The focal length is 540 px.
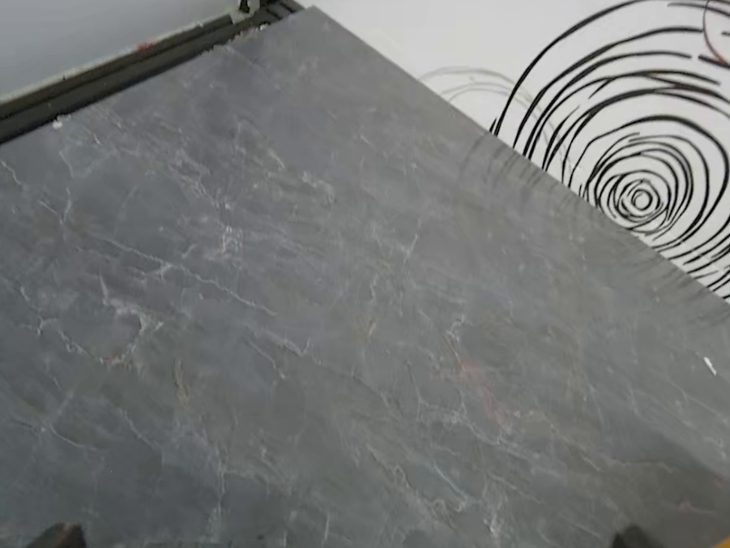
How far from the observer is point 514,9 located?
1.683 feet

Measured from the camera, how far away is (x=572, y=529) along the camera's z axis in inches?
11.20

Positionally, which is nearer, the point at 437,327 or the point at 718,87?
the point at 437,327

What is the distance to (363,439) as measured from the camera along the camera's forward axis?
0.850 feet

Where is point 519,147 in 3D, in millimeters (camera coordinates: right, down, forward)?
(161, -125, 569)

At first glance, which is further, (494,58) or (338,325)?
(494,58)

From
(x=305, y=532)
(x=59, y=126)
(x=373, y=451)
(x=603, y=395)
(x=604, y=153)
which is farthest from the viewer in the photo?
(x=604, y=153)

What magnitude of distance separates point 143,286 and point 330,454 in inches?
4.42

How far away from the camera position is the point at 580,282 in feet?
1.424

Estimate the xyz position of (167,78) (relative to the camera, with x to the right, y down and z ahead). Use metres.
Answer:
(-0.134, -0.123, 0.353)

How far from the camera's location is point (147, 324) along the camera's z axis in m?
0.242

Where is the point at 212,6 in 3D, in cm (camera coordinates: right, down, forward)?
(-14.8, -24.2, 50.4)

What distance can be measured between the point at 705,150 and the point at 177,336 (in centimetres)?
51.0

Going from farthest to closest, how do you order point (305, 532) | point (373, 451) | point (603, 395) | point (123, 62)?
point (123, 62)
point (603, 395)
point (373, 451)
point (305, 532)

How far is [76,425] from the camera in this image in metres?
0.204

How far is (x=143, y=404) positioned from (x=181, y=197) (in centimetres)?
11.7

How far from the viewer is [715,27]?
0.471 m

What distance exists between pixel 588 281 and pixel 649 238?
0.183 meters

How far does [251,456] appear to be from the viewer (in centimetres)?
22.9

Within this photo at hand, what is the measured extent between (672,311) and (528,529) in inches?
11.18

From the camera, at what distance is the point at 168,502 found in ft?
0.670

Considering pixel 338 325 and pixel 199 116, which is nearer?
pixel 338 325

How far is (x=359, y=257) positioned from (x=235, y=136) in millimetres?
111
